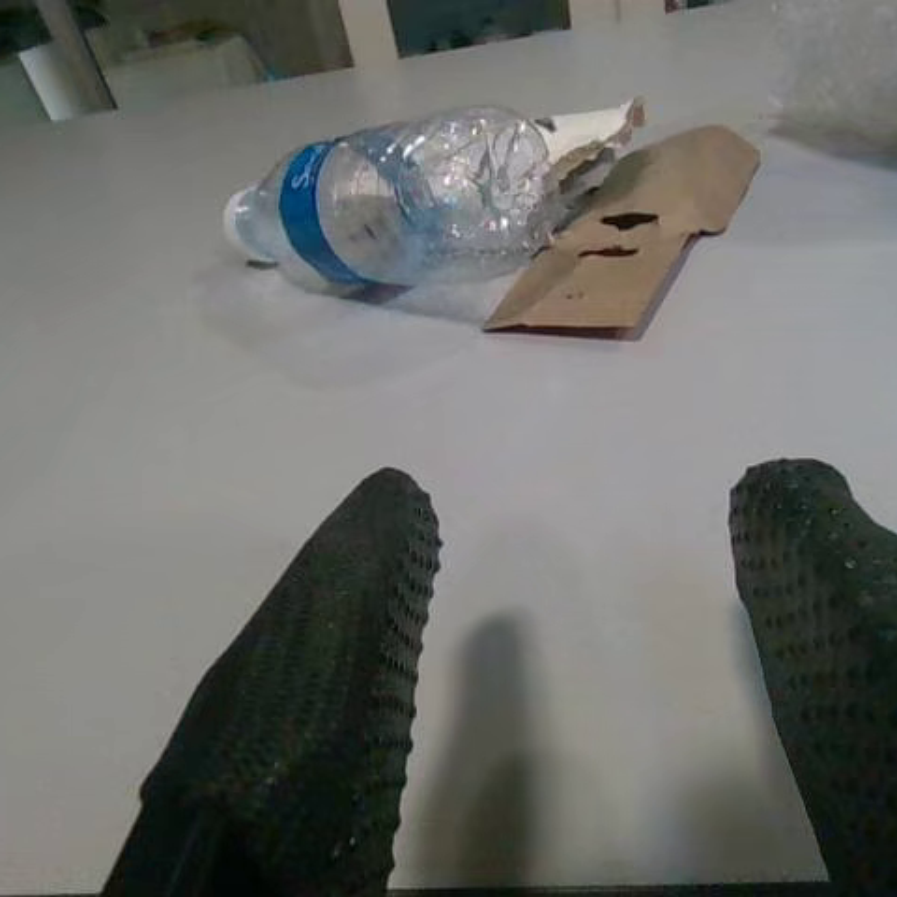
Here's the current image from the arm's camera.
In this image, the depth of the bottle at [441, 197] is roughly 9.5 in.
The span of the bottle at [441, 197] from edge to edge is 2.0 in.
